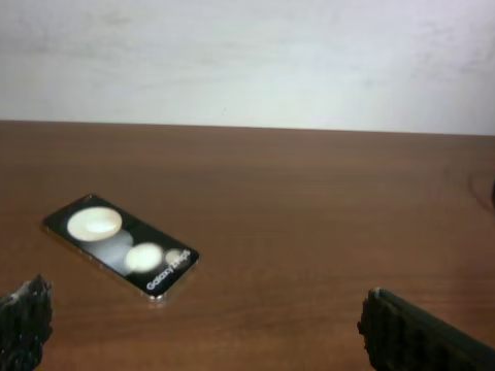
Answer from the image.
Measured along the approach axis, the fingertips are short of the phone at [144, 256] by 19.8 cm.
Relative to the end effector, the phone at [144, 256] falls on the left.
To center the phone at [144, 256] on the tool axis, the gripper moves 6.8 cm left and 13.8 cm down.
